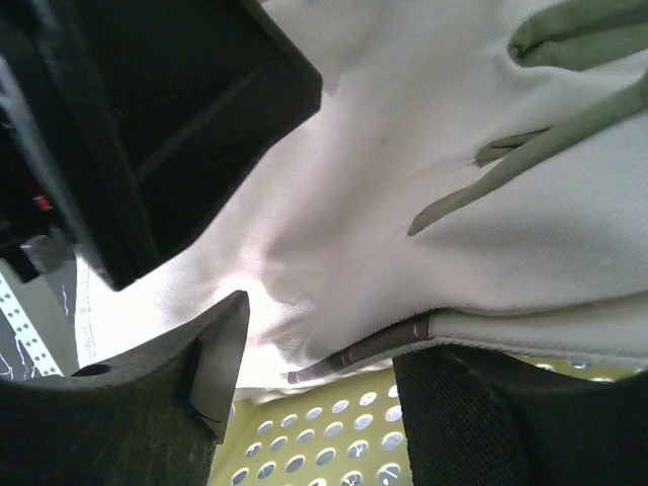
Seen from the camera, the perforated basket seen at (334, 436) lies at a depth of 17.2 cm.
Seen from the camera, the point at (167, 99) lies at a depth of 7.8 cm.
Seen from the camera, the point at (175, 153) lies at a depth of 8.6 cm.
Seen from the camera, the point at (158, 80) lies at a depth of 7.4 cm.
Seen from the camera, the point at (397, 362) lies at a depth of 13.1 cm.
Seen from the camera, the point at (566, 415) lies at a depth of 4.6 cm.
